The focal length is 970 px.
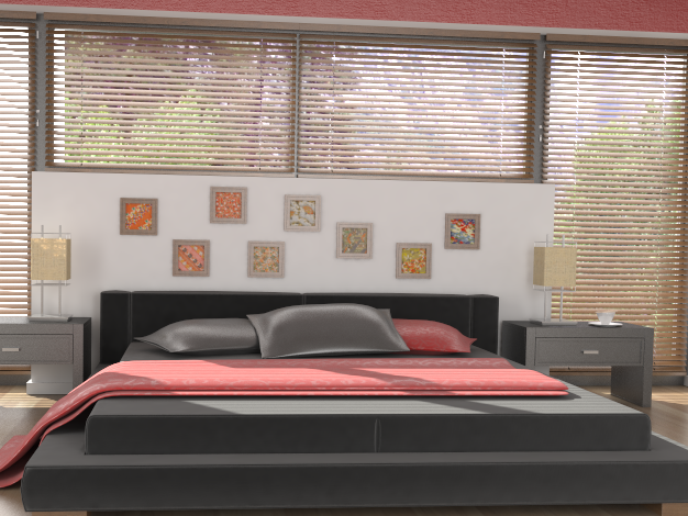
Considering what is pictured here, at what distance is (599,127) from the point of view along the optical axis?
19.7 ft

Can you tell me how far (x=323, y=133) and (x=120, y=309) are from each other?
1574 millimetres

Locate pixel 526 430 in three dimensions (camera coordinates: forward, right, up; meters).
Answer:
(3.21, 0.60, -0.57)

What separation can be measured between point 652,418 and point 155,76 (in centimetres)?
327

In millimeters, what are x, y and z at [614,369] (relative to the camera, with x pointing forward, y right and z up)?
(5590, 1536, -635)

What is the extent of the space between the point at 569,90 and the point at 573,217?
769 millimetres

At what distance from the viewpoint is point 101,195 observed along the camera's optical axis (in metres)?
5.22

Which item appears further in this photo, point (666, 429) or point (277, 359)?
point (666, 429)

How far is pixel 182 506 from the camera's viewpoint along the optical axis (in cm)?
289

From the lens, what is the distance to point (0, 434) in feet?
13.6

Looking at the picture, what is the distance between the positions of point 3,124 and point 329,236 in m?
1.92

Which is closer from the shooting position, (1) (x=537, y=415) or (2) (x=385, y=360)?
(1) (x=537, y=415)

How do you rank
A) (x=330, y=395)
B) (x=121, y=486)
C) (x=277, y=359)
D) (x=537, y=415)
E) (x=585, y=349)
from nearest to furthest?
(x=121, y=486)
(x=537, y=415)
(x=330, y=395)
(x=277, y=359)
(x=585, y=349)

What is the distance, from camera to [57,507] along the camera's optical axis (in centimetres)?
284

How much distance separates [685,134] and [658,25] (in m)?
0.68

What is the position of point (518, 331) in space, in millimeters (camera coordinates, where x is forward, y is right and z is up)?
(5267, 933, -393)

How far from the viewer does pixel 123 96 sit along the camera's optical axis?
5.50m

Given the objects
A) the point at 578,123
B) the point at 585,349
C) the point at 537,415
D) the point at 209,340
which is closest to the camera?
the point at 537,415

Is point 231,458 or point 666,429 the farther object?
point 666,429

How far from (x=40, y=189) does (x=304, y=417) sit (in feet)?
8.86

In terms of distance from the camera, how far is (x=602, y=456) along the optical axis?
3164mm

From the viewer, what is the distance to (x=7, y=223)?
5.42 meters

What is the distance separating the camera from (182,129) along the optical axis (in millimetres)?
5560
